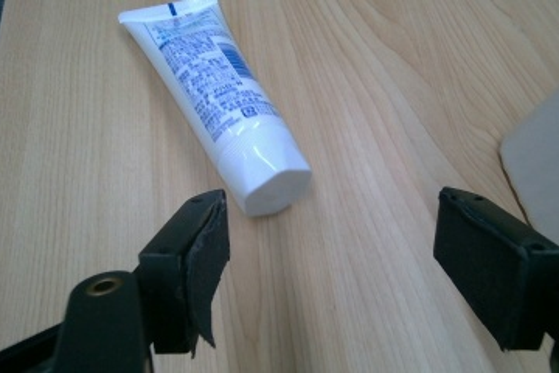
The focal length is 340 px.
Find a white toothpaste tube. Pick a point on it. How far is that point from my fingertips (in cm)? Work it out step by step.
Where the fingertips would meet: pixel (330, 206), depth ≈ 11.2 cm
White toothpaste tube: pixel (179, 31), depth ≈ 18.5 cm
Forward = object depth - fingertip depth = 18.5 - 11.2 = 7.3 cm
Right of the fingertips ≈ -7.7 cm
Down from the fingertips ≈ -9.2 cm
Distance = √(forward² + right² + down²) = √(7.3² + (-7.7)² + (-9.2)²) = 14.0 cm
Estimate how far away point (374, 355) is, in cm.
15.1
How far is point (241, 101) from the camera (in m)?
0.154
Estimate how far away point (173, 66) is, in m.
0.172
